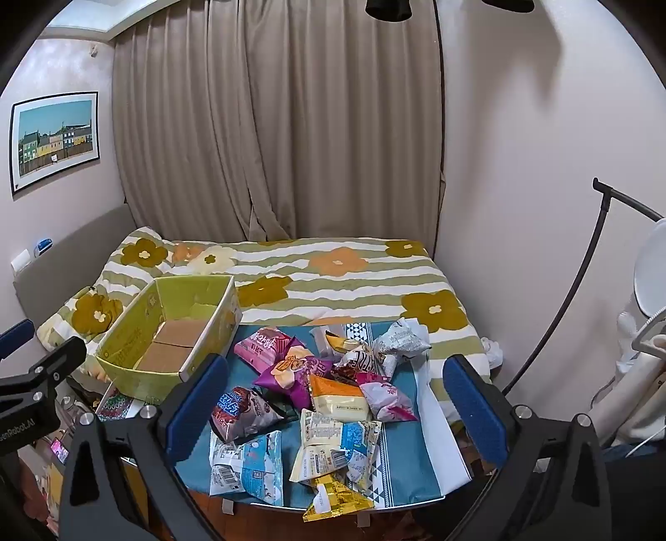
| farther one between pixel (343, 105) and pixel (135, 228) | Pixel (135, 228). |
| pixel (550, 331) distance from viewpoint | 15.3 in. |
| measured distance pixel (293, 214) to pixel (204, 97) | 37.0 in. |
